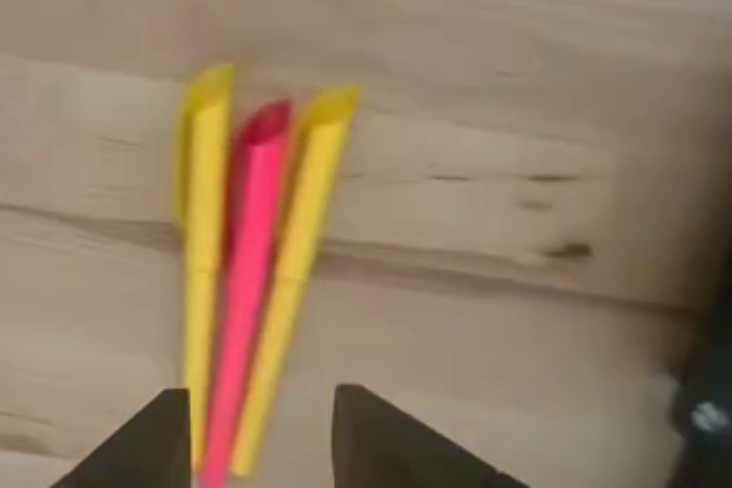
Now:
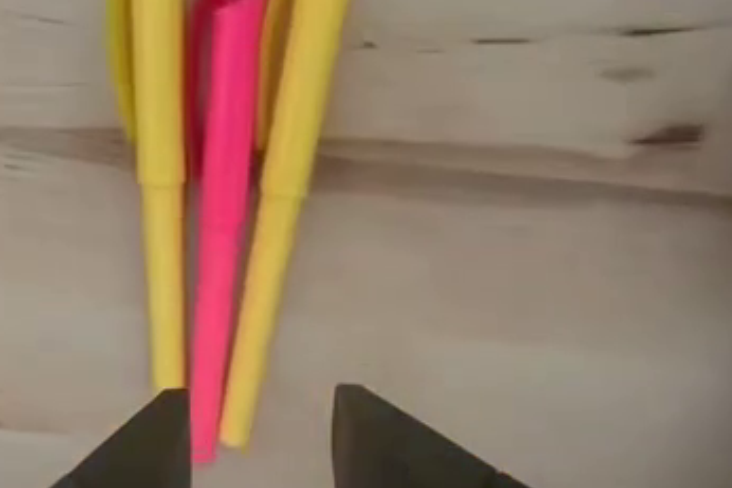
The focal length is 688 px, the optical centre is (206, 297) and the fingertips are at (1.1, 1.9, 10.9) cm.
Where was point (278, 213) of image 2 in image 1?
[286, 293]
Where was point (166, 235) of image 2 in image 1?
[202, 306]
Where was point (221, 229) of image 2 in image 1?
[243, 302]
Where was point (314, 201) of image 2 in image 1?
[313, 285]
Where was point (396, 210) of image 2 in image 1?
[373, 294]
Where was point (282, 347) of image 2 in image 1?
[284, 397]
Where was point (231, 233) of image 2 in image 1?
[251, 306]
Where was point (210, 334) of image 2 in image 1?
[228, 385]
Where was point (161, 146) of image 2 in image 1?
[205, 240]
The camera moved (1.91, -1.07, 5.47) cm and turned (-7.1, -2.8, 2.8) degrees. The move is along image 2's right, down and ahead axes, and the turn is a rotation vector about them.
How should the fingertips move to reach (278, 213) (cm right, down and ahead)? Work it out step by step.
Match in image 1: (286, 293)
Lens distortion: small
With the camera's turn undone = (286, 293) rotated by (7.1, 2.8, -2.8) degrees = (319, 202)
Parallax in x = 319 - 278 = 41 px
Pixels from centre = 319 - 206 = 113 px
Depth = (focal length * move right - pixels from centre * move ahead) / parallax = (688 * 1.91 - 113 * 5.47) / 41 = (1314.08 - 618.11) / 41 = 695.97 / 41 = 17.0 cm
Right of the camera = (x - centre x) * depth / focal length = (278 - 206) * 17.0 / 688 = 1.8 cm
Down from the camera = (y - centre y) * depth / focal length = (213 - 297) * 17.0 / 688 = -2.1 cm
Offset = (right, down, depth) - fingertips = (1.8, -2.1, 17.0) - (1.1, 1.9, 10.9) = (0.7, -4.0, 6.1) cm
Would the fingertips close on that exact spot? no
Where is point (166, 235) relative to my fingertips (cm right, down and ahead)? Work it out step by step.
Match in image 1: (202, 306)
Lens distortion: small
With the camera's turn undone = (202, 306) rotated by (7.1, 2.8, -2.8) degrees = (234, 220)
Parallax in x = 234 - 166 = 68 px
Pixels from centre = 234 - 206 = 28 px
Depth = (focal length * move right - pixels from centre * move ahead) / parallax = (688 * 1.91 - 28 * 5.47) / 68 = (1314.08 - 153.16) / 68 = 1160.92 / 68 = 17.1 cm
Right of the camera = (x - centre x) * depth / focal length = (166 - 206) * 17.1 / 688 = -1.0 cm
Down from the camera = (y - centre y) * depth / focal length = (235 - 297) * 17.1 / 688 = -1.5 cm
Offset = (right, down, depth) - fingertips = (-1.0, -1.5, 17.1) - (1.1, 1.9, 10.9) = (-2.1, -3.4, 6.2) cm
Would the fingertips close on that exact spot? no
